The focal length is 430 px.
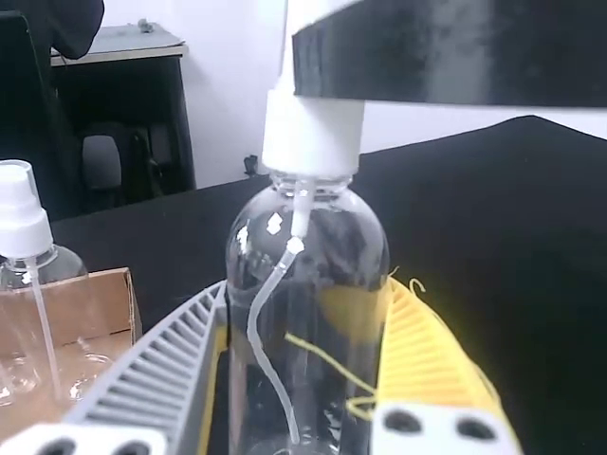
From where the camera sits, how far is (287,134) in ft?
0.332

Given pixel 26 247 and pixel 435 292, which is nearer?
pixel 26 247

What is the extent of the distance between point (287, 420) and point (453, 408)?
0.049 metres

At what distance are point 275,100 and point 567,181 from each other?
1.879 feet

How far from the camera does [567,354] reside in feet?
0.977

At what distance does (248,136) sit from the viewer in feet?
5.359

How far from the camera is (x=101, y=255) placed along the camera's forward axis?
0.417m

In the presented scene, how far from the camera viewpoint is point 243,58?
1494 mm

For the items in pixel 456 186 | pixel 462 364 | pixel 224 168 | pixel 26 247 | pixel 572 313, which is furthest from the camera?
pixel 224 168

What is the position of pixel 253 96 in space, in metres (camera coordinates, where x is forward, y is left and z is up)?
(1.556, 0.140, 0.452)

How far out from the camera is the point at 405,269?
15.32 inches

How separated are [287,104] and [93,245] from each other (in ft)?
1.285

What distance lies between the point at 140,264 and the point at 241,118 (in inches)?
49.90

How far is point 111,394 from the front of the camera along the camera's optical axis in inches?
3.33

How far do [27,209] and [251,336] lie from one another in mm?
140

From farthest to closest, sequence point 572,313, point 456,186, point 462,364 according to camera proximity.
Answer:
1. point 456,186
2. point 572,313
3. point 462,364

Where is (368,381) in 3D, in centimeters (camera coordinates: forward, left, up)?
(10.9, -1.9, -4.0)

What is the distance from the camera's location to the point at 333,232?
0.104 meters

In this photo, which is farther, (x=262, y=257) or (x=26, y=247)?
(x=26, y=247)

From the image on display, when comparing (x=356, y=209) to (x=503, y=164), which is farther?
(x=503, y=164)

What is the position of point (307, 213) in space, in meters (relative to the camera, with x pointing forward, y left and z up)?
(0.104, -0.004, 0.002)

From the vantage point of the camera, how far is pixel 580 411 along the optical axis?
0.846 feet

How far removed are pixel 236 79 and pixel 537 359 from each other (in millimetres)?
1415
